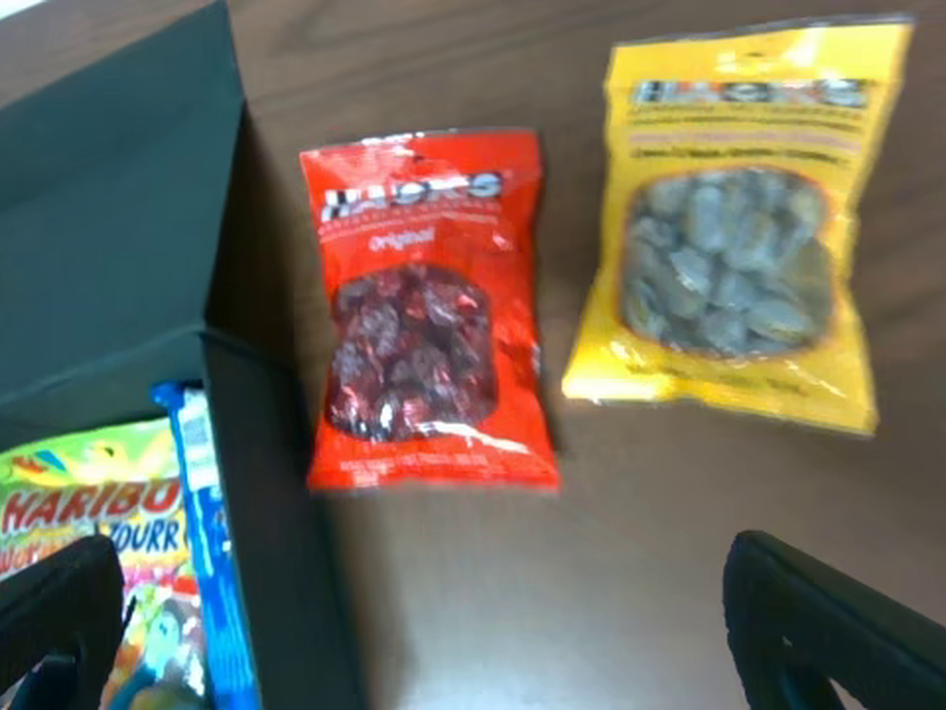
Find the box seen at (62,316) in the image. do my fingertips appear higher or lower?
Lower
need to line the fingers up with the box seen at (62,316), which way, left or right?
Left
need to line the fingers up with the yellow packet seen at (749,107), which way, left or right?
Right
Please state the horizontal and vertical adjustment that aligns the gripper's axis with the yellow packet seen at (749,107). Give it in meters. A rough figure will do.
Right: 0.14 m and up: 0.05 m
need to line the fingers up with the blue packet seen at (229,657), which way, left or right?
Left
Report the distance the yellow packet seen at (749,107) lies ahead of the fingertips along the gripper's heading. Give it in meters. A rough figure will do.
0.21 m
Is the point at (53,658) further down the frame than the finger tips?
Yes
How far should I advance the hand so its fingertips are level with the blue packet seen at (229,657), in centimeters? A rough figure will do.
11 cm
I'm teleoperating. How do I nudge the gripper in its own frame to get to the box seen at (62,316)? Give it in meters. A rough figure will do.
Left: 0.16 m, down: 0.04 m and forward: 0.20 m
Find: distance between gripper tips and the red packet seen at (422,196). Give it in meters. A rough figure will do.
0.23 m
